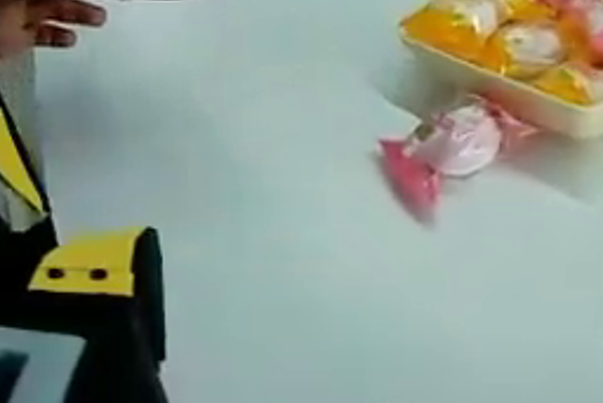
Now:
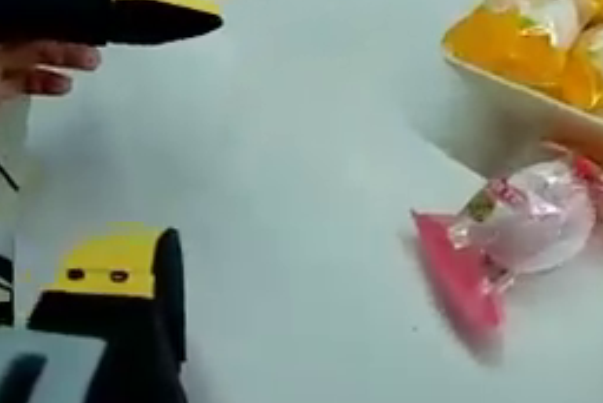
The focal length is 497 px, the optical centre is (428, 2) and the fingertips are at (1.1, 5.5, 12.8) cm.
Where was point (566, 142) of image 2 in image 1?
[482, 94]
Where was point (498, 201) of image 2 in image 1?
[437, 128]
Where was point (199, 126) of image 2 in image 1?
[191, 79]
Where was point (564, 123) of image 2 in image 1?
[481, 82]
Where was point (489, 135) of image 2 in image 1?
[429, 94]
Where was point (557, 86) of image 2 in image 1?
[477, 58]
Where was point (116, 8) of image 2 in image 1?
out of view
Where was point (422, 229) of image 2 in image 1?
[386, 149]
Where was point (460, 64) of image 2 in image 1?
[411, 42]
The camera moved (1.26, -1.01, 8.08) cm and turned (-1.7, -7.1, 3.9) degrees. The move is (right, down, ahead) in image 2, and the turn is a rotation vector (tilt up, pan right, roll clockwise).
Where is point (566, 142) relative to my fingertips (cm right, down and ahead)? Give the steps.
Same point in image 1: (482, 94)
Lens distortion: too large to triangulate
Depth ≈ 15.7 cm
Right of the camera ≈ 4.6 cm
Down from the camera ≈ 4.7 cm
From the fingertips = (right, down, depth) − fingertips = (4.6, 4.7, 15.7) − (1.1, 5.5, 12.8) = (3.5, -0.8, 2.9) cm
If I closed now, would that point be between the fingertips? no
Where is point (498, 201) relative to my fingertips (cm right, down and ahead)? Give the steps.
Same point in image 1: (437, 128)
Lens distortion: too large to triangulate
Depth ≈ 13.5 cm
Right of the camera ≈ 2.0 cm
Down from the camera ≈ 5.8 cm
From the fingertips = (right, down, depth) − fingertips = (2.0, 5.8, 13.5) − (1.1, 5.5, 12.8) = (0.9, 0.3, 0.7) cm
If I closed now, would that point be between the fingertips? maybe
